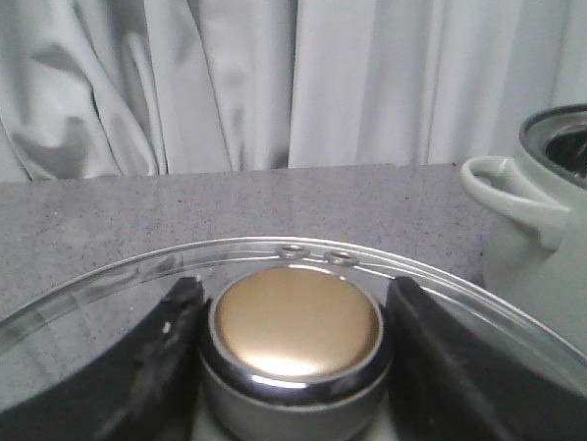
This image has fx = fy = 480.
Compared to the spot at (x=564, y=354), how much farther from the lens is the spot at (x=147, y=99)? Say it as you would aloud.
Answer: thirty-eight centimetres
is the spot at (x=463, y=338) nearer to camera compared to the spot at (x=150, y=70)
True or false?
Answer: true
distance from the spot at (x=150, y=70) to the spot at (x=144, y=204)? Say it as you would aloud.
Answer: sixteen centimetres
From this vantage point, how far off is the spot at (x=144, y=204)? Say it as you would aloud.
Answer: fifty-three centimetres
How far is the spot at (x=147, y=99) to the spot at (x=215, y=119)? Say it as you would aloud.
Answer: eight centimetres
